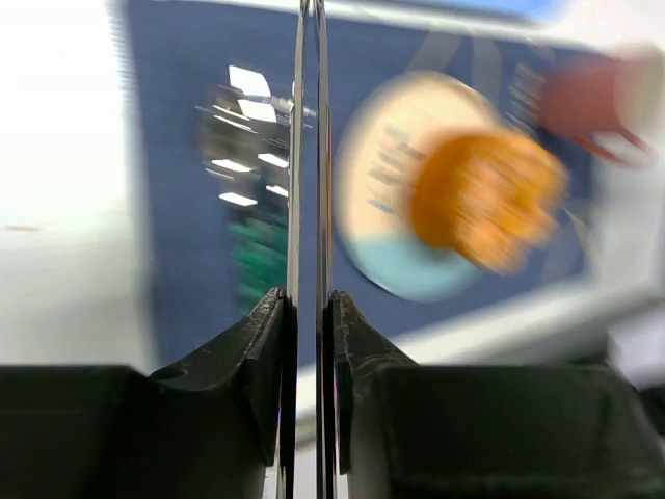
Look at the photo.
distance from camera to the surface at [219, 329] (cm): 33
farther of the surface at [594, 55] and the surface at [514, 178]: surface at [594, 55]
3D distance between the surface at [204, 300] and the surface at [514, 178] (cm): 27
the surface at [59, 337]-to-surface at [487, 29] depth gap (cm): 12
